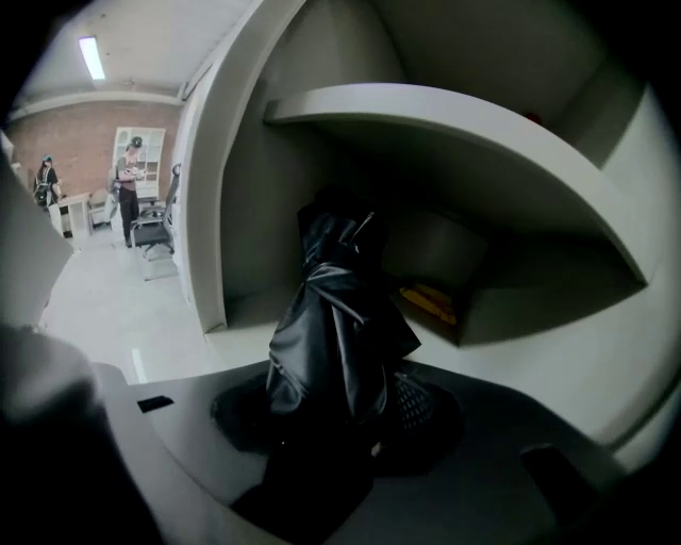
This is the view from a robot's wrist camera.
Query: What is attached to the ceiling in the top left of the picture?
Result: It is a bright, long ceiling light.
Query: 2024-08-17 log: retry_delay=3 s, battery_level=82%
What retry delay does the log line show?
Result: 3 s
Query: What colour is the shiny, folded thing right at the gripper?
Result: Black
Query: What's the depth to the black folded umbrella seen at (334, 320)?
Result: 9.7 cm
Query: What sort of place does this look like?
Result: An office-like room
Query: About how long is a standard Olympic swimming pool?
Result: An Olympic swimming pool is 50 metres long.
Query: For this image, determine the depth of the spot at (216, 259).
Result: 10.1 cm
